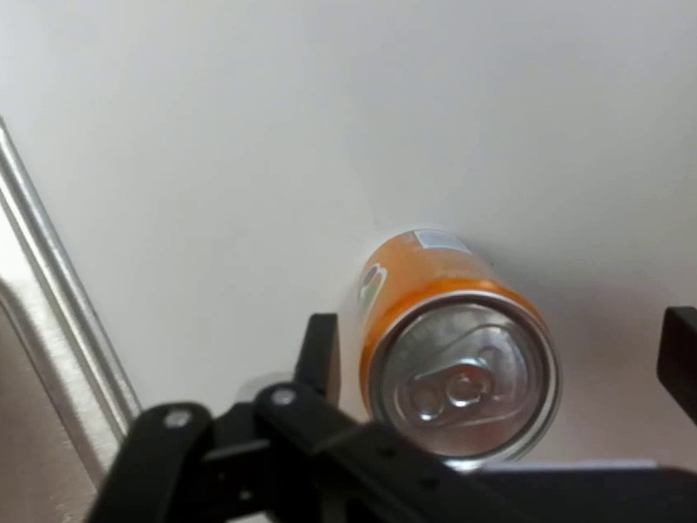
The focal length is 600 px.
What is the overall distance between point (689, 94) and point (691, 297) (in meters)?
0.090

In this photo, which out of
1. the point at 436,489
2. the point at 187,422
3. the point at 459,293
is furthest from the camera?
the point at 459,293

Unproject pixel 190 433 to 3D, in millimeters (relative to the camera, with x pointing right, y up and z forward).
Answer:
(-27, -29, 104)

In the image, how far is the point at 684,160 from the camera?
25.3 cm

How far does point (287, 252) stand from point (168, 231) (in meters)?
0.051

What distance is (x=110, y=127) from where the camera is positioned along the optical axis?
25.2cm

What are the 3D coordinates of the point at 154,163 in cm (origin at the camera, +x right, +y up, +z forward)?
(-8.0, 4.0, 25.5)

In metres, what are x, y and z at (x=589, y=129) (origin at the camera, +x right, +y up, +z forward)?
(0.103, 0.056, 0.251)

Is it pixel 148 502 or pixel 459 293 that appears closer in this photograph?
pixel 148 502

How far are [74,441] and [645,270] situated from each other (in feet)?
0.874

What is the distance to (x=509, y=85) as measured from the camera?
24.8 centimetres

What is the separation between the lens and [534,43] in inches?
9.63

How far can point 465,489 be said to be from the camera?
8.1 cm

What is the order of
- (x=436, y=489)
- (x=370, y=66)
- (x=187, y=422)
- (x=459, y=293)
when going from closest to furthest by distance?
(x=436, y=489)
(x=187, y=422)
(x=459, y=293)
(x=370, y=66)

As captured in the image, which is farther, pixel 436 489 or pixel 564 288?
pixel 564 288

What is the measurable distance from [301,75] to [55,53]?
0.096 metres

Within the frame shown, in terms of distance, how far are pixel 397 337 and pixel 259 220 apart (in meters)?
0.112

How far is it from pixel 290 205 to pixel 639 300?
162mm

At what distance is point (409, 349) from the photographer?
0.169m

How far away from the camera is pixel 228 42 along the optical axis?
0.805 feet

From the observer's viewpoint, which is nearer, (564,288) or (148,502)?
(148,502)

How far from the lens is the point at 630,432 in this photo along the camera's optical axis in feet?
0.914

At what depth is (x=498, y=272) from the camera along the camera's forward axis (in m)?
0.263
